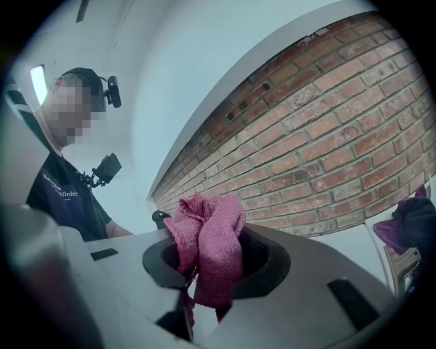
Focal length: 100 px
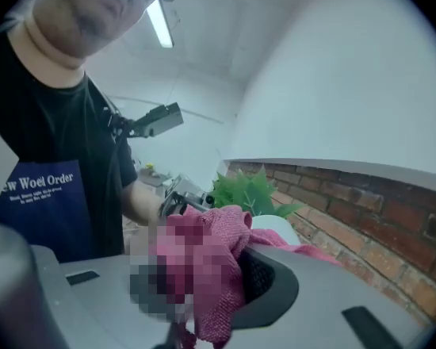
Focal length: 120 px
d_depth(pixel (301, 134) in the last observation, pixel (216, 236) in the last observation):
320 mm
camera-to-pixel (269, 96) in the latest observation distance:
849 mm
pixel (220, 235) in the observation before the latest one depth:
70 mm
